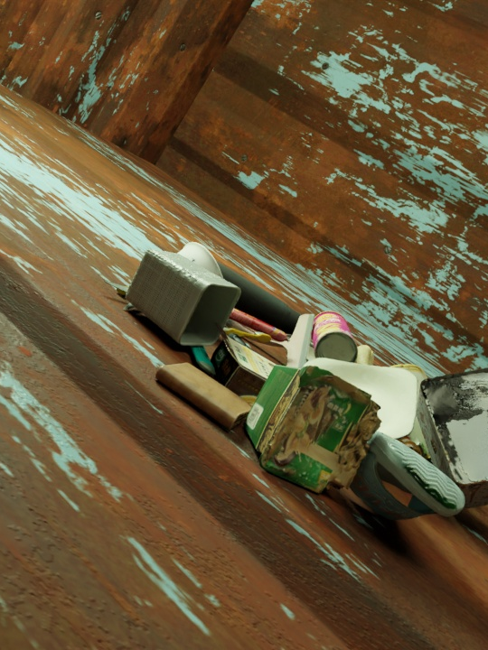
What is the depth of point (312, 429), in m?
0.84
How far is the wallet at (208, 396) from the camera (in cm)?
93.0
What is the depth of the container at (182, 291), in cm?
109.1
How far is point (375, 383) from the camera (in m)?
1.10
